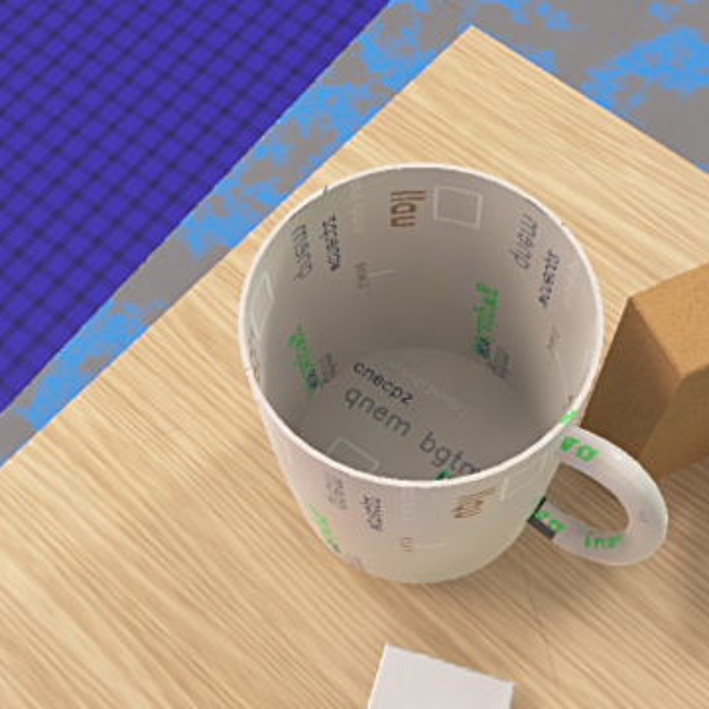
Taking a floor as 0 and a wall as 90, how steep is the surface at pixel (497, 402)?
0°
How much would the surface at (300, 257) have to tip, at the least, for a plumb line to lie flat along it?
0°
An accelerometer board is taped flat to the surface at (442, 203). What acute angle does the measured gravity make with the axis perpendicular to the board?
90°
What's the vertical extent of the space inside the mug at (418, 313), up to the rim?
11 centimetres
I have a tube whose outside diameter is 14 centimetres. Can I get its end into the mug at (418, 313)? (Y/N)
N
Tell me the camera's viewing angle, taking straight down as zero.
25°
